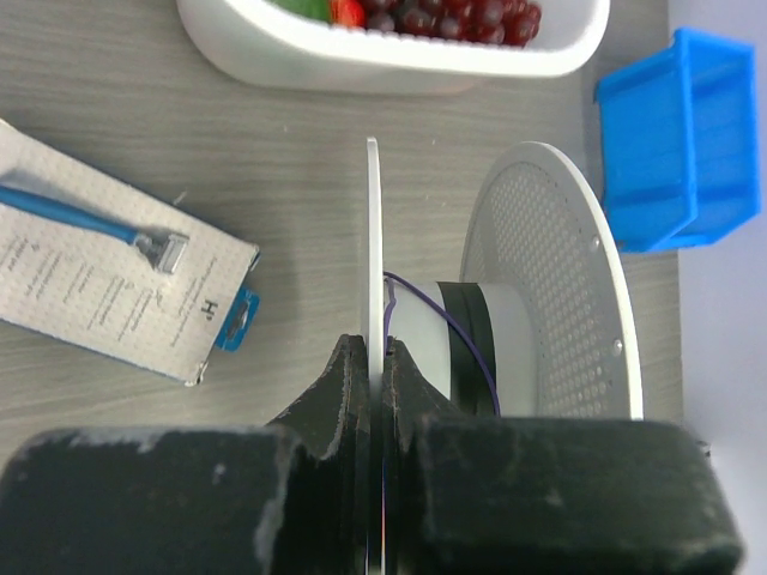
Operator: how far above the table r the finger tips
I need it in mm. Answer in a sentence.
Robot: To bring its tips level with the table, the hand must descend 267 mm.
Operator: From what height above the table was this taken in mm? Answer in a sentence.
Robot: The camera is 400 mm above the table.
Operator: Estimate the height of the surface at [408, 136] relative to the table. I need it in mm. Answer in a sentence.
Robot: The surface at [408, 136] is 0 mm above the table.
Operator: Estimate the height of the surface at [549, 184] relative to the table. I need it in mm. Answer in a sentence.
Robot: Relative to the table, the height of the surface at [549, 184] is 280 mm.
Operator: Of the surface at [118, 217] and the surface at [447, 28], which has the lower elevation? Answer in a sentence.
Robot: The one that's lower is the surface at [118, 217].
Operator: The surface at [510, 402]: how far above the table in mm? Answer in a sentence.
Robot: The surface at [510, 402] is 270 mm above the table.
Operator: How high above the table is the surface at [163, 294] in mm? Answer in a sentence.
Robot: Measured up from the table, the surface at [163, 294] is at 33 mm.
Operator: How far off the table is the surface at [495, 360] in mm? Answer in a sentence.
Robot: The surface at [495, 360] is 265 mm above the table.
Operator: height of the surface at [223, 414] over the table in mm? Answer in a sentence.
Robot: Relative to the table, the height of the surface at [223, 414] is 0 mm.
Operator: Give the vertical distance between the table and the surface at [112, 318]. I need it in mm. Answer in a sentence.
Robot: Measured up from the table, the surface at [112, 318] is at 33 mm.
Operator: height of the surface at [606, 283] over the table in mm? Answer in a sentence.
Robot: Relative to the table, the height of the surface at [606, 283] is 313 mm.
